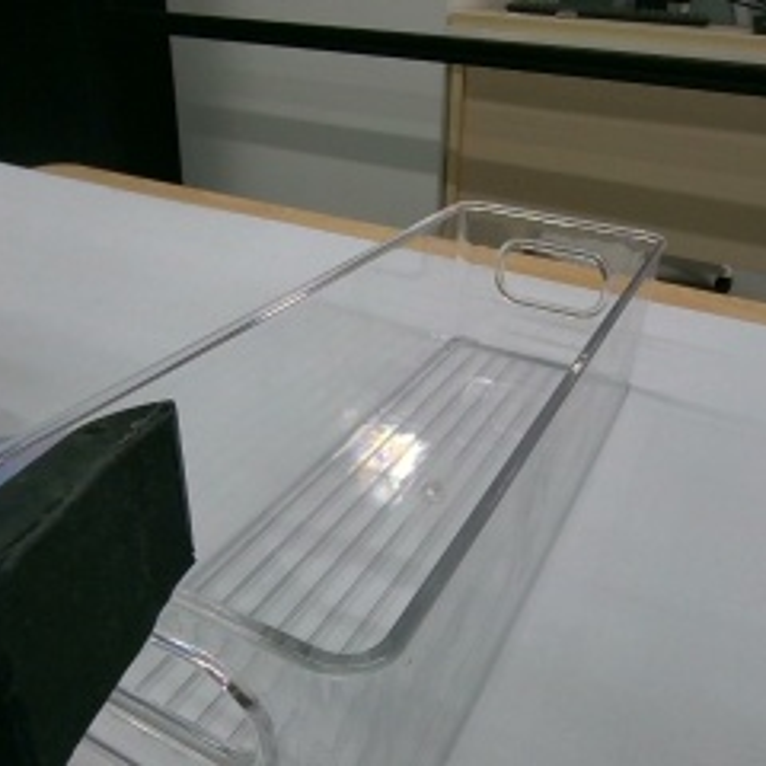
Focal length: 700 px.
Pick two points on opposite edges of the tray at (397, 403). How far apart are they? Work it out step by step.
Real size ≈ 12.8 cm
Edges: (266, 304), (474, 699)
Apparent size = √((474 − 266)² + (699 − 304)²) = 446 px
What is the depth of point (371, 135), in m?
1.577
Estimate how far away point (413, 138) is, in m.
1.544
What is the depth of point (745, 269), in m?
1.388
